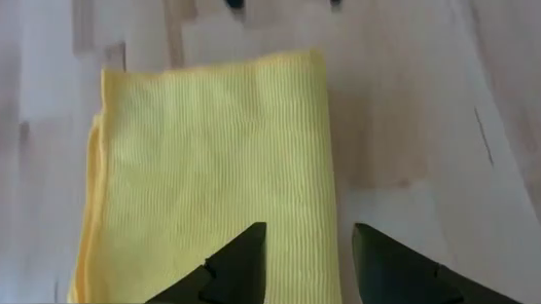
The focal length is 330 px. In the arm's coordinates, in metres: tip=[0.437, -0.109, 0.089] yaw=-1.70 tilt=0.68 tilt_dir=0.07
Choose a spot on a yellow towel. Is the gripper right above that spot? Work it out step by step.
Yellow towel: at (209, 151)
Where the gripper would land: (319, 253)
Offset right in the picture ≈ -0.061 m
Offset up in the picture ≈ 0.059 m
Picture right, in the arm's axes = (cos(yaw), sin(yaw)) = (cos(-1.70), sin(-1.70)) = (-0.129, -0.992)
Picture up, in the arm's axes = (-sin(yaw), cos(yaw)) = (0.992, -0.129)
Move = offset right × picture right + offset up × picture up = -0.061 × (-0.129, -0.992) + 0.059 × (0.992, -0.129) = (0.066, 0.053) m
Target = tip + move = (0.437, -0.109) + (0.066, 0.053) = (0.503, -0.056) m
Length of the move = √(0.066² + 0.053²) = 0.085 m
Lined up (within 0.02 m)? 0.085 ≥ 0.02, so no
